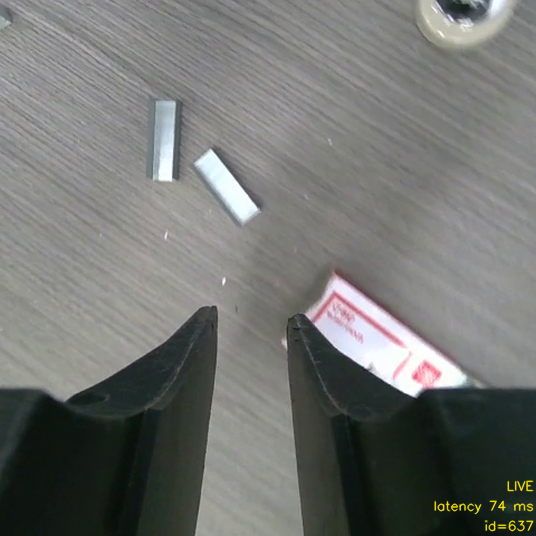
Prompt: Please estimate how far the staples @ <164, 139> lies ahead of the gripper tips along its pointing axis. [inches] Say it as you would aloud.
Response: Three inches

